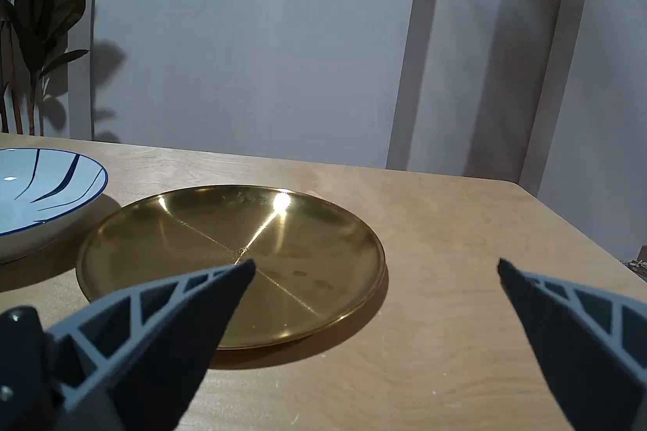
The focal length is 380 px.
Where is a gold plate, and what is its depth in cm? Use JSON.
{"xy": [320, 260], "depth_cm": 30.9}
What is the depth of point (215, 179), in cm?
44.3
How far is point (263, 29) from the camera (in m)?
1.573
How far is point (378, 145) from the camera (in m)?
1.617
